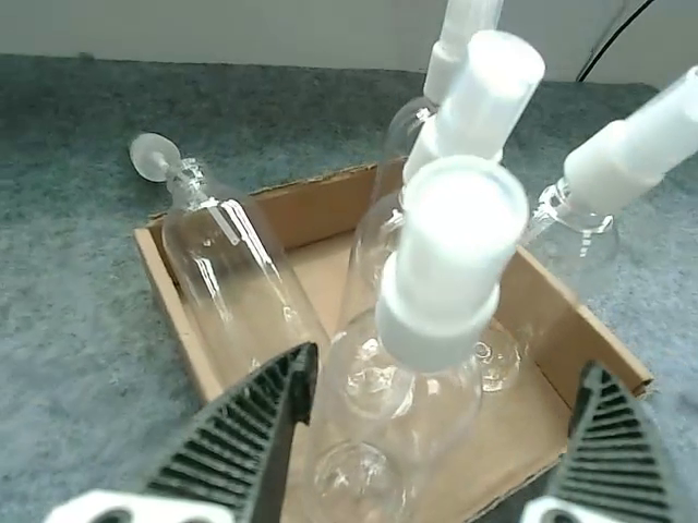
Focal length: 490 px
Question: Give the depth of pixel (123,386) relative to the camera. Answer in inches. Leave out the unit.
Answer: 7.8

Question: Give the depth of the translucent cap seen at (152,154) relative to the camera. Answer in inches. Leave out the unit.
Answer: 10.0

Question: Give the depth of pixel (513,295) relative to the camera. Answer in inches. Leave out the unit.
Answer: 7.8

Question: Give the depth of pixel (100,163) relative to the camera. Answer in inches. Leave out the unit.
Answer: 11.0

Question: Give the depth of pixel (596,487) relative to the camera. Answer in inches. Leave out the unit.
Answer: 3.2

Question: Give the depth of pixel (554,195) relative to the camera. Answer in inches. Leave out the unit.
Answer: 6.4

